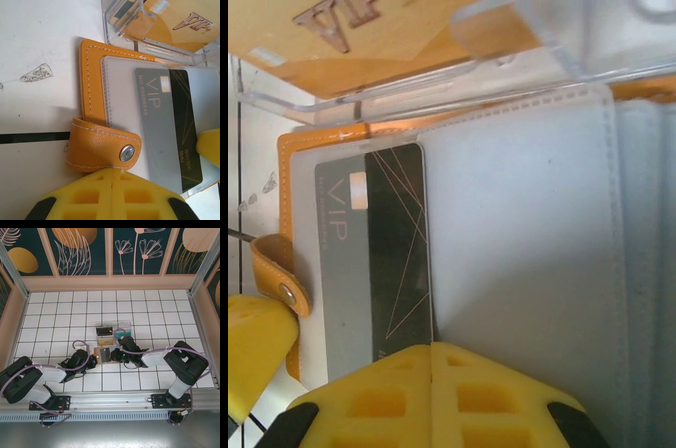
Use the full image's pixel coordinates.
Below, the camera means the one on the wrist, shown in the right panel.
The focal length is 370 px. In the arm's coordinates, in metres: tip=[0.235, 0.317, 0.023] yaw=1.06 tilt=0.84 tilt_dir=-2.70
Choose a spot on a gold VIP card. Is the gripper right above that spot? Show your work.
Gold VIP card: pixel (312, 28)
Going straight down, the gripper lands at: (432, 363)
Gap right in the image ≈ -0.017 m
Gap up in the image ≈ 0.083 m
Image right, in the arm's axes = (cos(yaw), sin(yaw)) = (cos(1.06), sin(1.06)) = (0.489, 0.872)
Image up, in the arm's axes = (-sin(yaw), cos(yaw)) = (-0.872, 0.489)
Move = gap right * image right + gap up * image up = -0.017 * (0.489, 0.872) + 0.083 * (-0.872, 0.489) = (-0.081, 0.026) m
Goal = tip + move = (0.235, 0.317) + (-0.081, 0.026) = (0.154, 0.343) m
Distance to move = sqrt((-0.081)^2 + 0.026^2) = 0.085 m
Lined up (within 0.02 m)? 0.085 >= 0.02, so no
